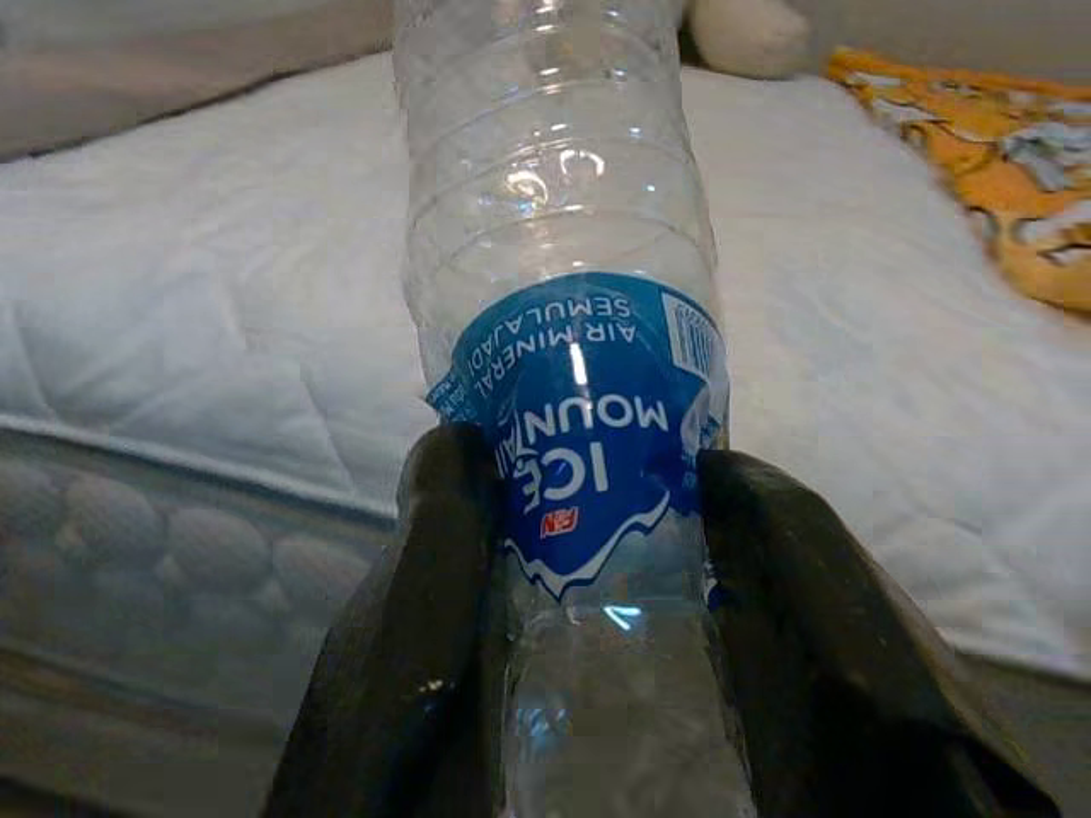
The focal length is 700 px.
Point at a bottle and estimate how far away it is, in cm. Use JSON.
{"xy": [563, 254], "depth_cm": 10.5}
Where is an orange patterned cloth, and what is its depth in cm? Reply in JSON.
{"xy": [1006, 140], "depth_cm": 79.7}
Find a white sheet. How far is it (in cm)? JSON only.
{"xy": [202, 314], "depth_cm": 43.7}
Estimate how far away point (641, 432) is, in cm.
8.8
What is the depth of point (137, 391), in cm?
41.3
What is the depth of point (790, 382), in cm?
42.1
